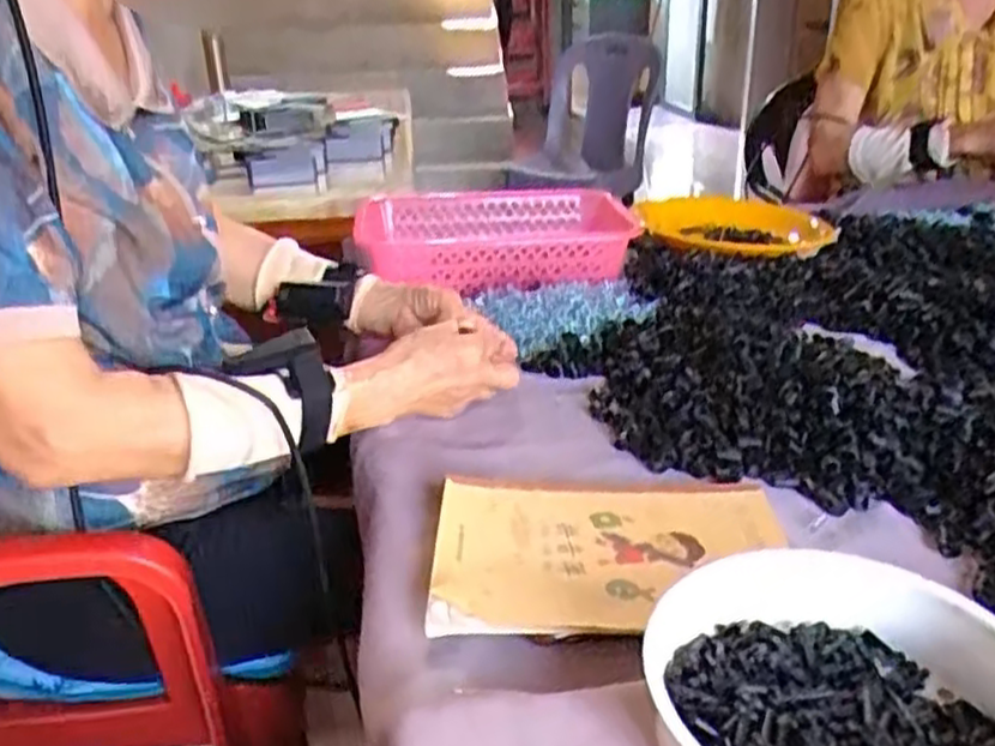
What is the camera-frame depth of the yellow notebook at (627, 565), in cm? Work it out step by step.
Edge pixels: (436, 536), (787, 545)
Physical size across the view ~ 20.6 cm
Apparent size = sqrt((787 - 436)**2 + (545 - 536)**2) = 351 px
Focal length ~ 870 px
Depth = focal length * physical size / apparent size = 870 * 20.6 / 351 = 51.1 cm
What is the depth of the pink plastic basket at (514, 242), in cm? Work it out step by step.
Edge pixels: (353, 242), (642, 231)
Physical size across the view ~ 31.6 cm
Apparent size = sqrt((642 - 353)**2 + (242 - 231)**2) = 289 px
Depth = focal length * physical size / apparent size = 870 * 31.6 / 289 = 95.1 cm
